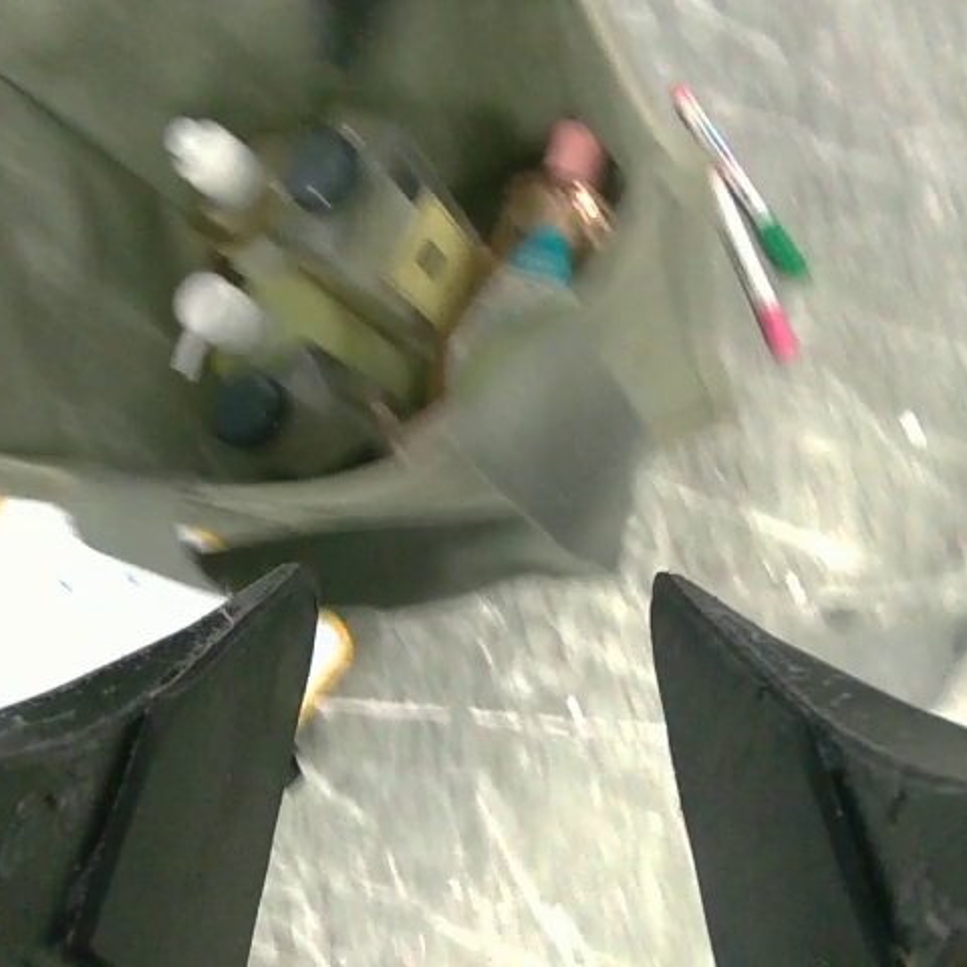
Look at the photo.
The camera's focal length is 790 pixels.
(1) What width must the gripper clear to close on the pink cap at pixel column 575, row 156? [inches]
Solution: Looks like 1.4 inches.
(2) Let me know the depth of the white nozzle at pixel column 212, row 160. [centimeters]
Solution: Approximately 36.2 centimeters.
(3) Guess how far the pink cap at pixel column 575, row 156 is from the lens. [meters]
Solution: The camera is 0.459 meters from the pink cap at pixel column 575, row 156.
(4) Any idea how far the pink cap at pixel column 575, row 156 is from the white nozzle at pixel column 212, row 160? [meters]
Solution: My estimate is 0.207 meters.
